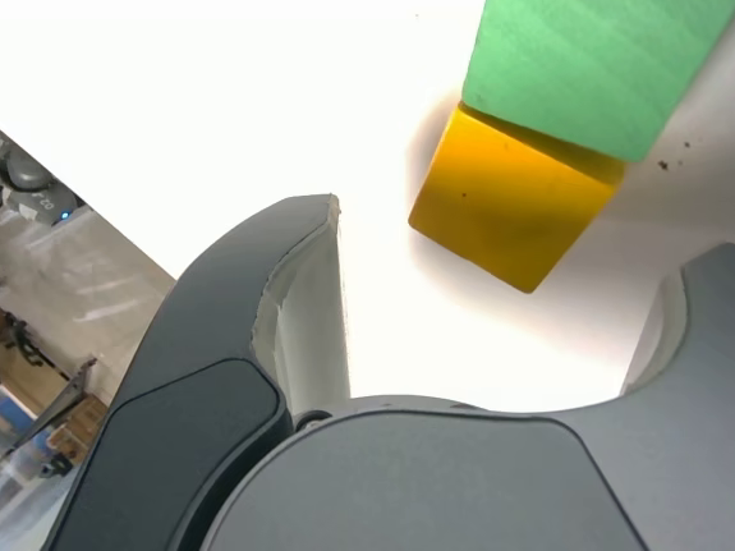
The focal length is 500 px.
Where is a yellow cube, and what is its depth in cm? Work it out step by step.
Location: (509, 196)
Endpoints: (431, 165), (582, 230)
Size in the image = √((582 - 431)² + (230 - 165)²) = 164 px
Real size ≈ 3.9 cm
Depth = focal length · real size / size in the image = 500 · 3.9 / 164 = 11.9 cm
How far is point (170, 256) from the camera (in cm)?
33.3
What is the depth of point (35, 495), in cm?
407.9
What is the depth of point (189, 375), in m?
0.07
